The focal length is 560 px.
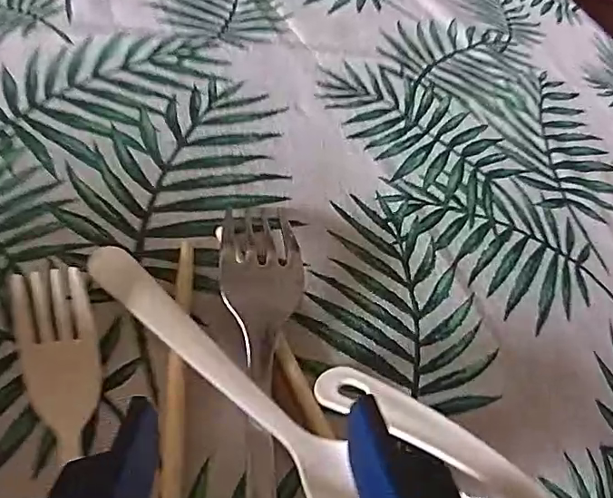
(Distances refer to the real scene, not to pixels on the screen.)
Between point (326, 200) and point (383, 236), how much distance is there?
0.086 ft

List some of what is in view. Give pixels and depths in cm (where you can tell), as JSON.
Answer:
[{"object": "cream fork", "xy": [54, 343], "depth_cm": 15.6}, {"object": "white plastic spoon", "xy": [256, 390], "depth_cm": 16.2}, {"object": "white ceramic spoon", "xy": [447, 449]}]

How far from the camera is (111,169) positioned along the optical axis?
20.6cm

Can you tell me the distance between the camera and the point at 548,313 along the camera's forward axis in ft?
0.698

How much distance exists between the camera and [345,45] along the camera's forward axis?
28.7cm

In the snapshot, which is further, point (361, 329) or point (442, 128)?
point (442, 128)

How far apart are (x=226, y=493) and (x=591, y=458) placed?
0.442 ft

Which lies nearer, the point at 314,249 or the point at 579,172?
the point at 314,249

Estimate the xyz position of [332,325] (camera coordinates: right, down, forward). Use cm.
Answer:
(0.9, 2.6, 18.8)

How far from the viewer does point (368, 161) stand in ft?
0.780

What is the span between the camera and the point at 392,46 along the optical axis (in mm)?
297

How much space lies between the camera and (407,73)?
0.285m

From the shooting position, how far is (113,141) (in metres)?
0.213

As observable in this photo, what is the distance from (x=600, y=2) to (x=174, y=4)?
914 millimetres

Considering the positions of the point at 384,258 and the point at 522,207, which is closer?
the point at 384,258

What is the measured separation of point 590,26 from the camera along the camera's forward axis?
403mm

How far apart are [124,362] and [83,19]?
193 millimetres

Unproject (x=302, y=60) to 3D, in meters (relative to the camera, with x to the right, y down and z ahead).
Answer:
(-0.001, -0.095, 0.271)
